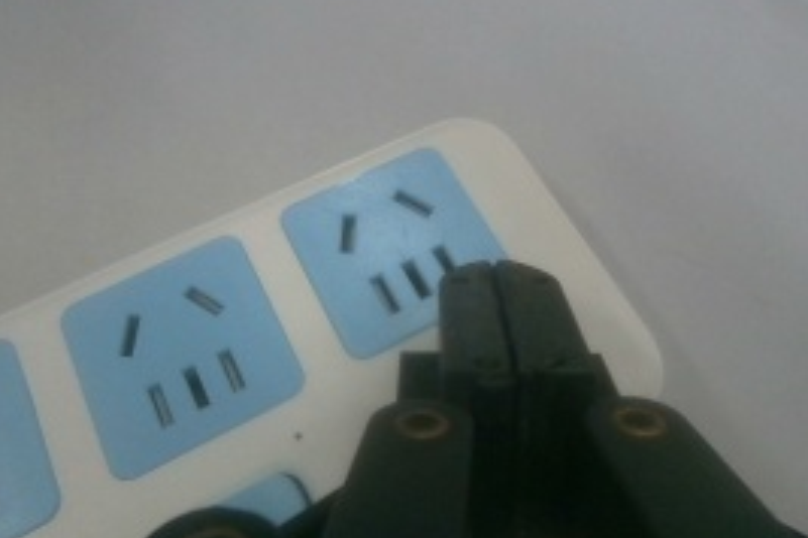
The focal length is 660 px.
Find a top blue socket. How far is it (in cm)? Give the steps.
Location: (391, 249)
Endpoints: (316, 289), (476, 209)
Size in the image = sqrt((476 - 316)^2 + (289 - 209)^2) = 179 px
Actual size: about 3.4 cm
Distance = focal length * actual size / size in the image = 660 * 3.4 / 179 = 12.5 cm
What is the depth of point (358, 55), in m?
0.18
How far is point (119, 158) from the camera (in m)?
0.17
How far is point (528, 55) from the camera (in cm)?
17.9
